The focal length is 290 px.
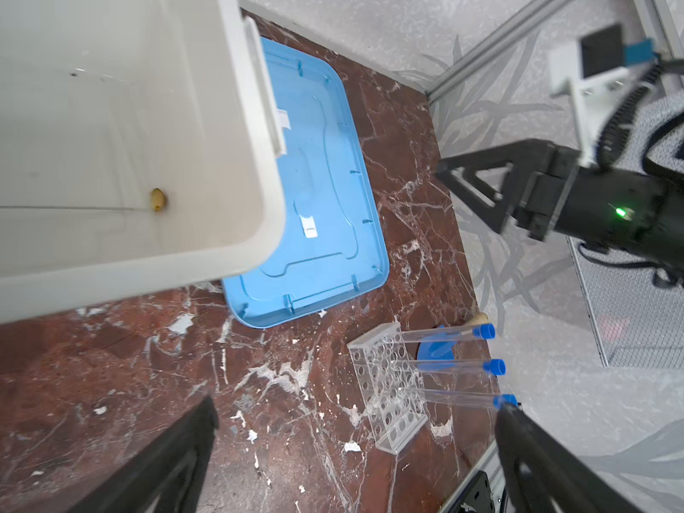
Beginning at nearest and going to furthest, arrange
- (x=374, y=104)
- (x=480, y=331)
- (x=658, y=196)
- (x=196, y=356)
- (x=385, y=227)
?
(x=658, y=196) → (x=196, y=356) → (x=480, y=331) → (x=385, y=227) → (x=374, y=104)

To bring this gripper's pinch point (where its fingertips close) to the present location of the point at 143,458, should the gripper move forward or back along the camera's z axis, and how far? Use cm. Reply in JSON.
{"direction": "back", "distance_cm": 2.2}

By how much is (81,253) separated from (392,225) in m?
0.395

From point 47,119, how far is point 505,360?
82.2cm

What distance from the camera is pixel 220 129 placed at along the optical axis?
17.8 centimetres

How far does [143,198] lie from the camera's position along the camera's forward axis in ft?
0.903

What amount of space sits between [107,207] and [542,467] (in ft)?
1.067

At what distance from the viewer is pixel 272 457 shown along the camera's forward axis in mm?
299

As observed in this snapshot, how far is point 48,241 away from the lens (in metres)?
0.228

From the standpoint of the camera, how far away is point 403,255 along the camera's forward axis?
49.8 cm

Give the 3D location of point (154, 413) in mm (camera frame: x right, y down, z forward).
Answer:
(-157, 123, 249)

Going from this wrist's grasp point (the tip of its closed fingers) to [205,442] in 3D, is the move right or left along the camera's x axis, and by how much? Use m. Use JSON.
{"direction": "left", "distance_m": 0.046}

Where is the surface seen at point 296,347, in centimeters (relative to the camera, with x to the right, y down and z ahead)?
(-5.2, 9.9, 34.0)

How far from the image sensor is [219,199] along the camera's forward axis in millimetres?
189

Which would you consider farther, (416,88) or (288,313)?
(416,88)

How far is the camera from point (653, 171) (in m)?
0.207

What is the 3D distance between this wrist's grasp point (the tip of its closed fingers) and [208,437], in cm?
4.6

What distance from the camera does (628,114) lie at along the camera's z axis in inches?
7.57

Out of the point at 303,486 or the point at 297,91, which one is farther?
the point at 297,91

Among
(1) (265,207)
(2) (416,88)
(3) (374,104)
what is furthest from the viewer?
(2) (416,88)

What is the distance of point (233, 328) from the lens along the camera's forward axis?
0.301m

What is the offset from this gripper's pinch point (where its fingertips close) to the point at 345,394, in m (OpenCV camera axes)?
(0.002, 0.114, 0.274)

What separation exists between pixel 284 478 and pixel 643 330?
0.545 meters

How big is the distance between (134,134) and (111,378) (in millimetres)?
205

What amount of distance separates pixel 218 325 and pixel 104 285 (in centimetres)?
19.5

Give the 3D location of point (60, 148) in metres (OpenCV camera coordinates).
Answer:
(-0.230, -0.083, 0.246)

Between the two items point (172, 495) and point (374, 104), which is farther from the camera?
point (374, 104)
